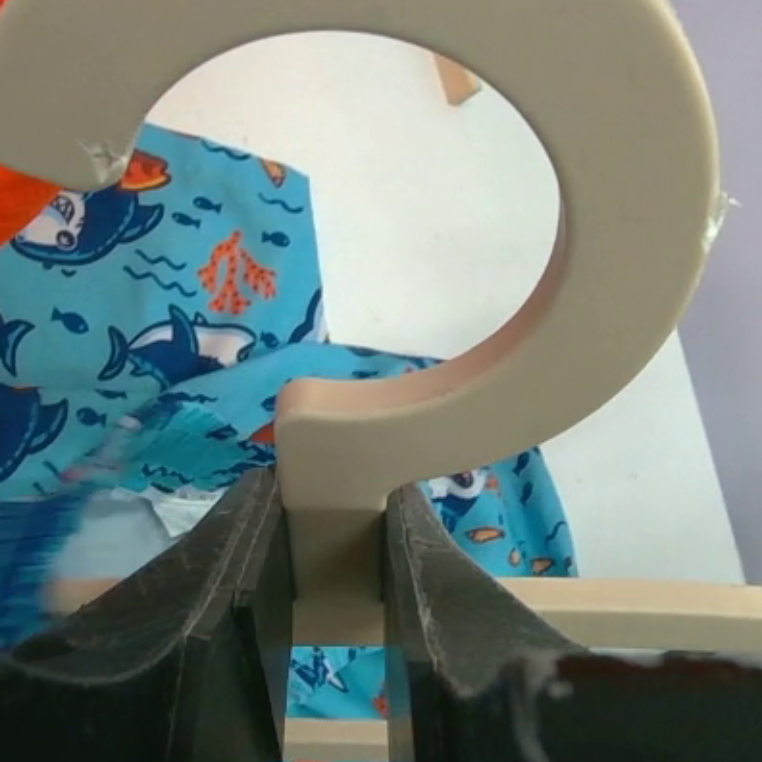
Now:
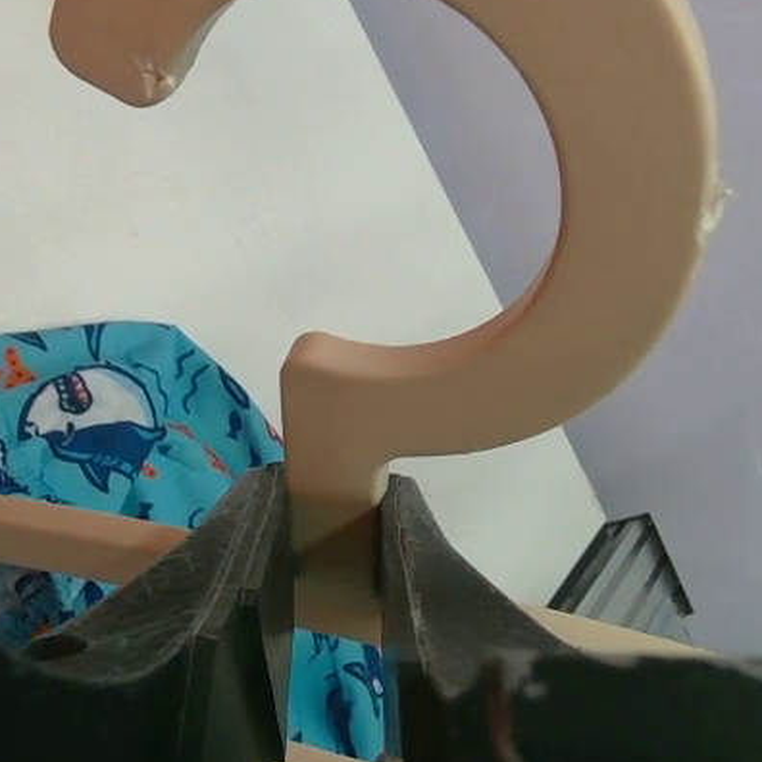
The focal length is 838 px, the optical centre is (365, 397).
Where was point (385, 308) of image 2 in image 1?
hidden
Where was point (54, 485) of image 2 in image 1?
hidden
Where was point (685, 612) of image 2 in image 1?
out of view
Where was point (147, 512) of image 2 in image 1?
hidden
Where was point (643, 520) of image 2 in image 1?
out of view
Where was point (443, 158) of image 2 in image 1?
hidden
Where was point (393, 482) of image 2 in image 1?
on the gripper
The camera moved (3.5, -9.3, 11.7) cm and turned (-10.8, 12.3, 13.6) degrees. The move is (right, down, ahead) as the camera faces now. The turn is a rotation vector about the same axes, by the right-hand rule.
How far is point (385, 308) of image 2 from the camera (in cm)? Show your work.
In image 1: hidden, so can't triangulate
Depth ≈ 52.0 cm
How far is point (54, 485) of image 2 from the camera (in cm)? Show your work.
In image 1: hidden, so can't triangulate
Depth ≈ 29.6 cm
